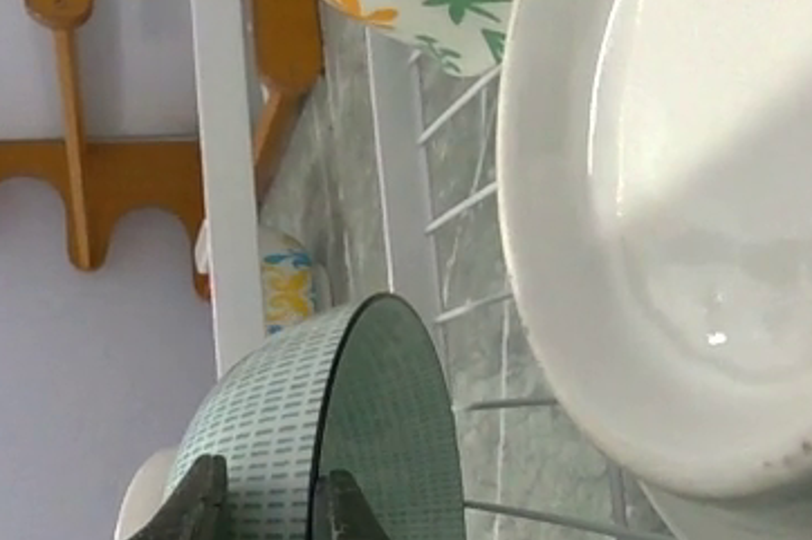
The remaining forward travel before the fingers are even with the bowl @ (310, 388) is 0.009m.
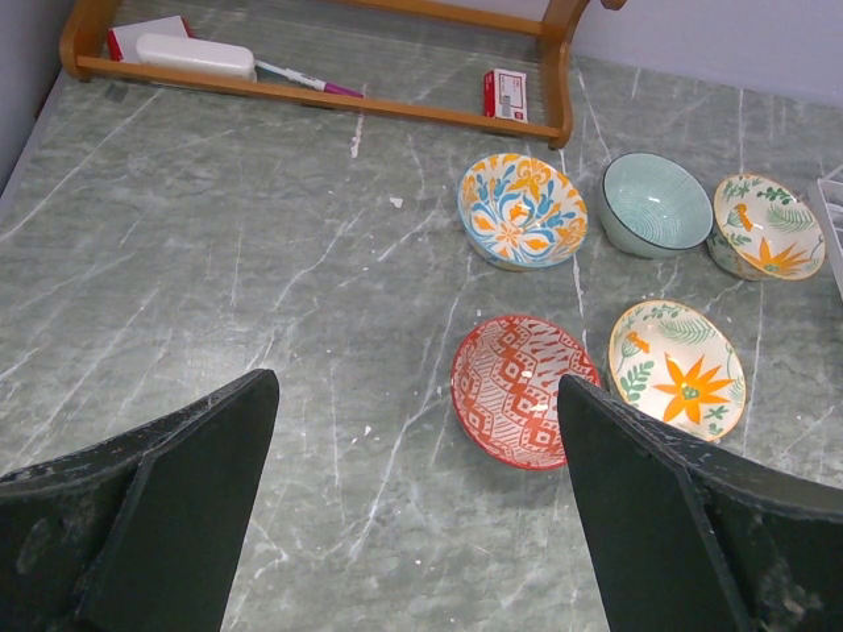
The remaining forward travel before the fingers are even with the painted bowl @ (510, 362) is 0.169m.
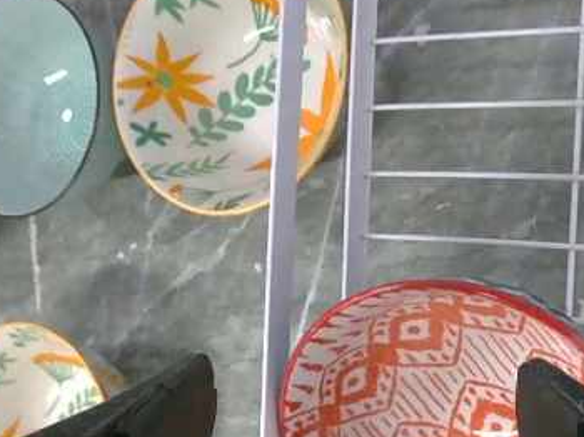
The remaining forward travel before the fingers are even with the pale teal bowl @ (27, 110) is 0.223m.
